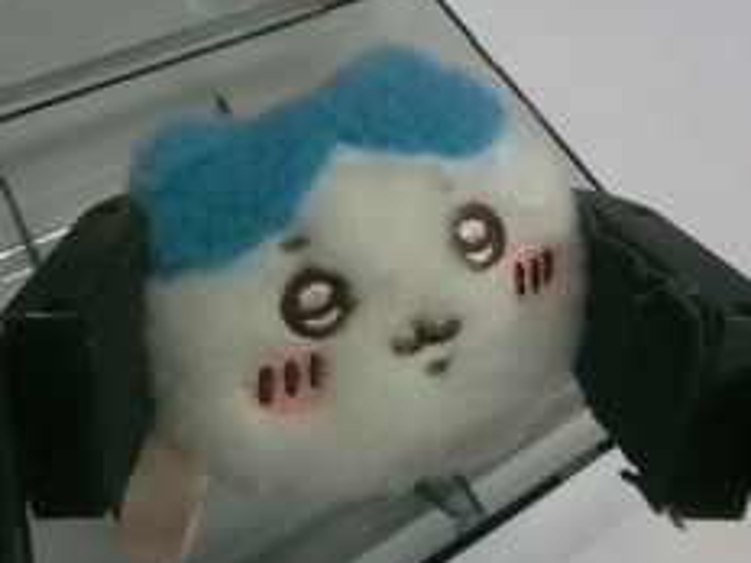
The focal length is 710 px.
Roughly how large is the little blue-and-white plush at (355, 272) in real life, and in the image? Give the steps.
True span ~ 5.0 cm
Edge pixels: (147, 300), (580, 243)
Span in pixels = sqrt((580 - 147)**2 + (300 - 243)**2) = 437 px
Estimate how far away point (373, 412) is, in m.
0.075
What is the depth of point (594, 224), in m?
0.085
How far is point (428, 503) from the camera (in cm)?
16.6
